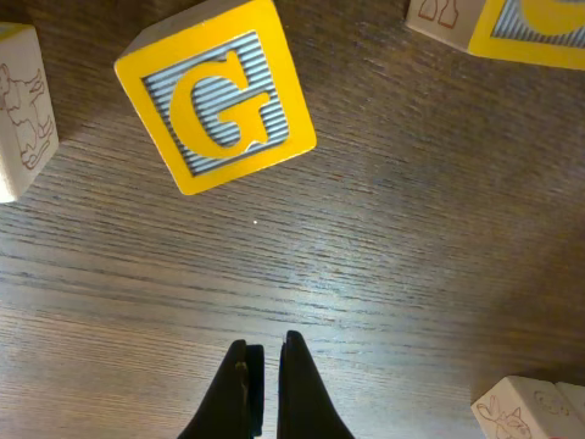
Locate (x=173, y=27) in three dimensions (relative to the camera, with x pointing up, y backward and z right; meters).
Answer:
(0.036, -0.073, -0.023)

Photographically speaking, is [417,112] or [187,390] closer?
[417,112]

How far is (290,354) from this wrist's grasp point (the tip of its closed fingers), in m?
0.015

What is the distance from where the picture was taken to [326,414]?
0.063 m

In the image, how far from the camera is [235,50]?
2.71 inches

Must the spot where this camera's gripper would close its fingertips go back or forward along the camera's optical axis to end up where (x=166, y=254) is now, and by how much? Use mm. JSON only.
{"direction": "forward", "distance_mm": 36}

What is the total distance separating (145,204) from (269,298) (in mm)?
59

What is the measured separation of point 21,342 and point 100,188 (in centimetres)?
8.1

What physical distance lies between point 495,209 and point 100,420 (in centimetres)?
19.3

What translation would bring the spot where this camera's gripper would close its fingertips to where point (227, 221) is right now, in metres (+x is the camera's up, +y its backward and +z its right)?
(0.033, -0.032, -0.011)

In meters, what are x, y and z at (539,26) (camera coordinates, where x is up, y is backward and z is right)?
(0.034, -0.074, 0.044)

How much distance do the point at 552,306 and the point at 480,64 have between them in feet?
0.388

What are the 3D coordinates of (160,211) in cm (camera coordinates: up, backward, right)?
(0.2, -12.0, -4.1)

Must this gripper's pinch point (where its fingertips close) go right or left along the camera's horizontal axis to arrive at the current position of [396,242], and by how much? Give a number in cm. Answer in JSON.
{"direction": "right", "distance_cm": 4.6}

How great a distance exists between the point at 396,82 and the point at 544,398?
0.581 ft

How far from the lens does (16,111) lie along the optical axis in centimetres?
7.8

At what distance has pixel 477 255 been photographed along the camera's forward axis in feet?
0.501

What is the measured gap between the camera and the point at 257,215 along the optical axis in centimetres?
12.7

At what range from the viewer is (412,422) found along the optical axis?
21.9 centimetres

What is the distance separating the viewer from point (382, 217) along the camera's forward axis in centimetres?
13.5

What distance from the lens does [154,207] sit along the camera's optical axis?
12.0 cm

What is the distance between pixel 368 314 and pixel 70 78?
132 mm

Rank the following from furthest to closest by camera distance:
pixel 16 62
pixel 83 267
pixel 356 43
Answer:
pixel 83 267, pixel 356 43, pixel 16 62

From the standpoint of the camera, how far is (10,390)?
15.9 centimetres

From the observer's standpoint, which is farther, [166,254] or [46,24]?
[166,254]

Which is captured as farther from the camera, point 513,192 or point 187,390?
point 187,390

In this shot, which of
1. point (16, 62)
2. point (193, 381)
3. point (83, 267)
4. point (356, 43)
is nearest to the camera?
point (16, 62)
